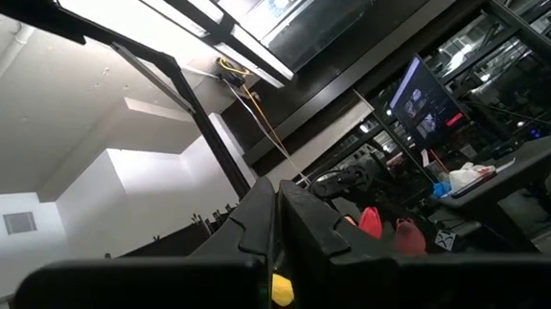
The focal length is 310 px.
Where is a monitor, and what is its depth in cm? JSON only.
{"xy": [430, 116], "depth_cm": 129.6}
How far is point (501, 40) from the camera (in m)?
3.07
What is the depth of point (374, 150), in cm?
354.3
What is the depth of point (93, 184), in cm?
342.2
